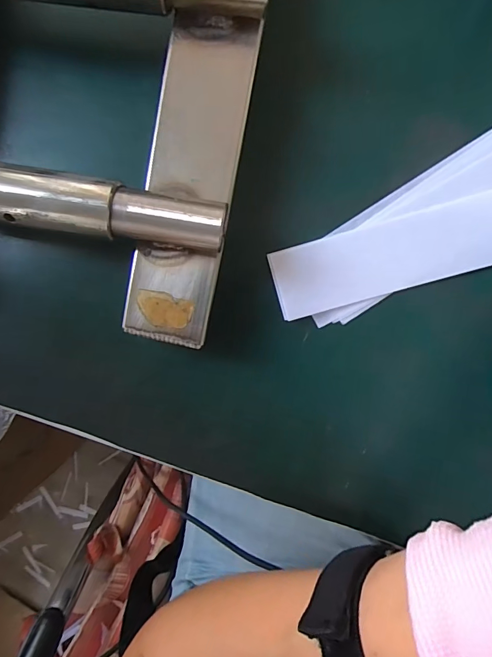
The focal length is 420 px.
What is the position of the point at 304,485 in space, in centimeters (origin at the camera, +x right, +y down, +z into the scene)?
(2.8, 8.0, 21.5)

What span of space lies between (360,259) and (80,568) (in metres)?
0.42

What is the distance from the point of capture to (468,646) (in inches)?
5.41

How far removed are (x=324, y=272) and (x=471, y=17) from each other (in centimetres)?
12.8

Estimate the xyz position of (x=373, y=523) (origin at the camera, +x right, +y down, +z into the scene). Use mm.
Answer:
(60, 96, 211)

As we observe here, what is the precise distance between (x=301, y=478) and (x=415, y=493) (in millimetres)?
54

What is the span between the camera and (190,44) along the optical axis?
174mm

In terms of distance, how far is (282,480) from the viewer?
0.21 meters

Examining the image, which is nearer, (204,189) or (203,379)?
(204,189)

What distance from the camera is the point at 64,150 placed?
0.23 m

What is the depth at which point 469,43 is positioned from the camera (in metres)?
0.20

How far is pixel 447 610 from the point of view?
14.5 centimetres

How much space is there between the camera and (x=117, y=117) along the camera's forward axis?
25.2 cm

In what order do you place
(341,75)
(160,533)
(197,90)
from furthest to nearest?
1. (160,533)
2. (341,75)
3. (197,90)

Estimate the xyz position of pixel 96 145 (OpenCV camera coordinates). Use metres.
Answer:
(-0.092, -0.111, 0.245)

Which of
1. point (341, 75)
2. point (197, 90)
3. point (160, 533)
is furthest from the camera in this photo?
point (160, 533)

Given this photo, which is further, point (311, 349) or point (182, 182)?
point (311, 349)

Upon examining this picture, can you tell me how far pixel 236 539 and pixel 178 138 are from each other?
0.36 meters

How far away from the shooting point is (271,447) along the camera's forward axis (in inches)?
8.48

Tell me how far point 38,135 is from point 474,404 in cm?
26.2

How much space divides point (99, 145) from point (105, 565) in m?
0.42

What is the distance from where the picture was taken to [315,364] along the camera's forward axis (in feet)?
0.70
